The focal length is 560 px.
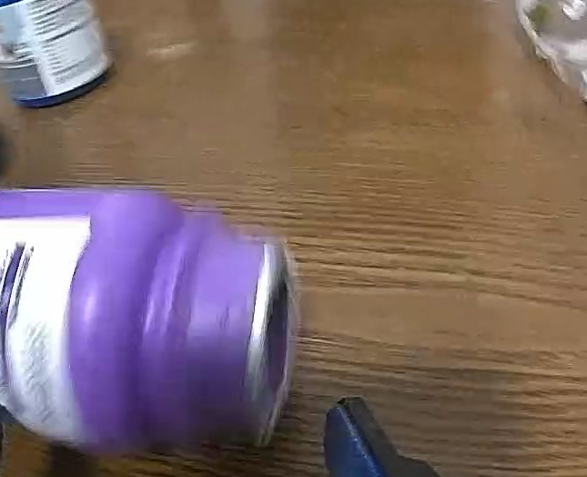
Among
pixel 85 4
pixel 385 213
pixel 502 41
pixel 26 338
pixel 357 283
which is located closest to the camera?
pixel 26 338

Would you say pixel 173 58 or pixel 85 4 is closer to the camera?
pixel 85 4

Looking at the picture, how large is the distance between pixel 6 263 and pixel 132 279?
2.7 centimetres

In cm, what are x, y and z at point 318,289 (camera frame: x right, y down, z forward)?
(0.8, 1.6, 17.7)

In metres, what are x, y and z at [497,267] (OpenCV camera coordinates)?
(0.069, 0.009, 0.178)

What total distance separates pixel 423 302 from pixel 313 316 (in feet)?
0.11

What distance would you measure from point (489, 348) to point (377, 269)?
45mm

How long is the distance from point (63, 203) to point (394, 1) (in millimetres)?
317

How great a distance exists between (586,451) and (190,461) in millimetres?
107

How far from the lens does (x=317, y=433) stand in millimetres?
140

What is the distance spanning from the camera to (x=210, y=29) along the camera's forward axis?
0.34m

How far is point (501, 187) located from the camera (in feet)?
0.68

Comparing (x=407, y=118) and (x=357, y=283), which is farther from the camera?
(x=407, y=118)

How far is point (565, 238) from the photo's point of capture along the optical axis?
0.607 feet

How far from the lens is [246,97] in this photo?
0.888 feet

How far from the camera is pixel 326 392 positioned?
149 millimetres

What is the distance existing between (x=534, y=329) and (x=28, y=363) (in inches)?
5.49

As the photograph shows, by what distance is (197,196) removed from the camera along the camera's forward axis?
8.47 inches

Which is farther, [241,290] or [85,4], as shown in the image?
[85,4]

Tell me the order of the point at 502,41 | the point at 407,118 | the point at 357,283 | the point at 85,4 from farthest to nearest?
the point at 502,41
the point at 85,4
the point at 407,118
the point at 357,283

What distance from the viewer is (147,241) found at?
0.10 metres

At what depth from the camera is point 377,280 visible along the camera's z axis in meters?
0.18

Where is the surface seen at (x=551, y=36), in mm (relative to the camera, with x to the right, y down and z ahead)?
(134, -98, 246)
